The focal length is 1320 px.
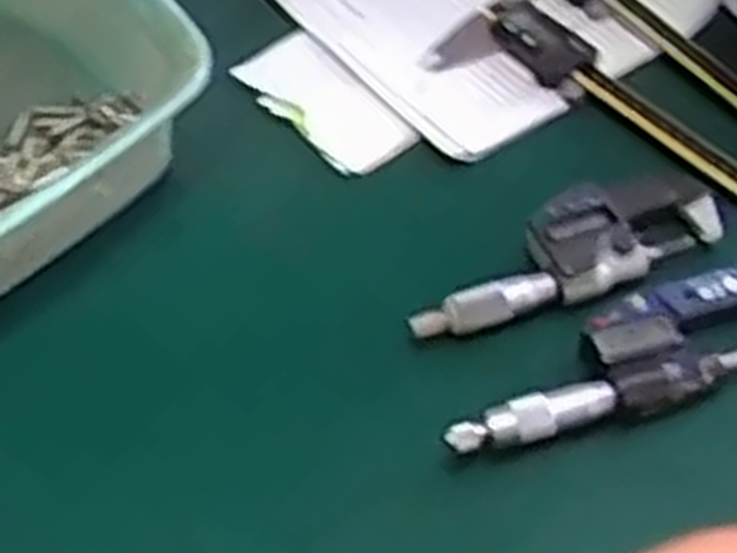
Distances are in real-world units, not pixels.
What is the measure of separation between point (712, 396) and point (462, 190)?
0.170 meters

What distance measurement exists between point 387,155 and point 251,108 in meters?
0.080

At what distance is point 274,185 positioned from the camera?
25.92 inches

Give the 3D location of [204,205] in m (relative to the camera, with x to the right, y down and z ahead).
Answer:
(-0.079, -0.035, 0.646)

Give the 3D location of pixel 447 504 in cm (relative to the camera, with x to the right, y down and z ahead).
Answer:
(3.3, 9.5, 54.7)

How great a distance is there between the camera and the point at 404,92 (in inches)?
27.57

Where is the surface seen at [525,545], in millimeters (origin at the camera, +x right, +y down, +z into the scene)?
(66, 113, 548)

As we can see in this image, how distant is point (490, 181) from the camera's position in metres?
0.651

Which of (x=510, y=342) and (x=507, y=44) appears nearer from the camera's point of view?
(x=510, y=342)

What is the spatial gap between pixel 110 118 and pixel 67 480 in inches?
7.60

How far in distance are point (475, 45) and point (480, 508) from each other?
0.902ft

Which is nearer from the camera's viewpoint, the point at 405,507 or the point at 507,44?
the point at 405,507

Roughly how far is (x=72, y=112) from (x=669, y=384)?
0.329 metres

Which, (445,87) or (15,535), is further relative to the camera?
(445,87)

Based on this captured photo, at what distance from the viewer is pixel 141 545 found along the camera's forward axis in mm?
561

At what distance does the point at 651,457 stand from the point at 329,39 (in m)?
0.306

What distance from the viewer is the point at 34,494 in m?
0.558

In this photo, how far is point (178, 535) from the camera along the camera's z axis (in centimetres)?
56.1

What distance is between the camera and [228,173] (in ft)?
2.170

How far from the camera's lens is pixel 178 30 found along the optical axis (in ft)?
2.071

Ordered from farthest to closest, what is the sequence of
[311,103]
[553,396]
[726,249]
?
[311,103] → [726,249] → [553,396]

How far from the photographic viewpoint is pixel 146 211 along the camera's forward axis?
25.26 inches

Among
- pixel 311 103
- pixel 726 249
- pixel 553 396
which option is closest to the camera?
pixel 553 396
